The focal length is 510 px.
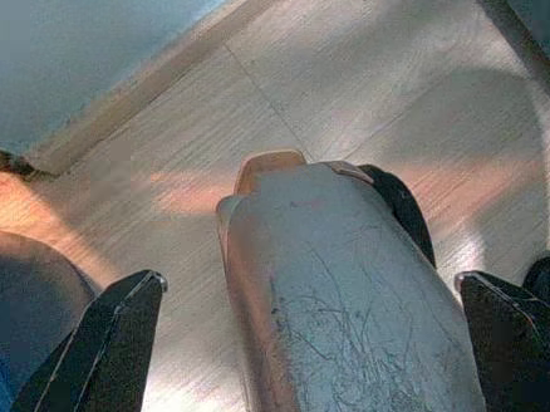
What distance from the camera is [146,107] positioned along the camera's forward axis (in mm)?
566

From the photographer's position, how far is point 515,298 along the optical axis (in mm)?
94

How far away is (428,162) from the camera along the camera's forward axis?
1.893ft

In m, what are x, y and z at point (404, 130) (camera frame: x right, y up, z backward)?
(0.147, 0.086, -0.578)

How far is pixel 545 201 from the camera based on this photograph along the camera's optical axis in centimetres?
59.1

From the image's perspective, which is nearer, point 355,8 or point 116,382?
point 116,382

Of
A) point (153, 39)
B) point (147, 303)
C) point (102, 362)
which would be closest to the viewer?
point (102, 362)

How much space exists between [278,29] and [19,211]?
1.143ft

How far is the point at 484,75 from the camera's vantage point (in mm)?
594

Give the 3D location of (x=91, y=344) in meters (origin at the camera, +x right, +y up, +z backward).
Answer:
(-0.029, -0.022, -0.081)

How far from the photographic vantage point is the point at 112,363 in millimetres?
82

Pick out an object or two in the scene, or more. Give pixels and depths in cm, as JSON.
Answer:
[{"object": "wood-look floor", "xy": [347, 64], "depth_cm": 57.8}]

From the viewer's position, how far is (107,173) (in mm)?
561

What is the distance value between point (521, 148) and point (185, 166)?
0.389m

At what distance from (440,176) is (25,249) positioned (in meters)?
0.442

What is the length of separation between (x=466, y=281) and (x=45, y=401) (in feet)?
0.279

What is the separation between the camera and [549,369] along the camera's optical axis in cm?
7.9
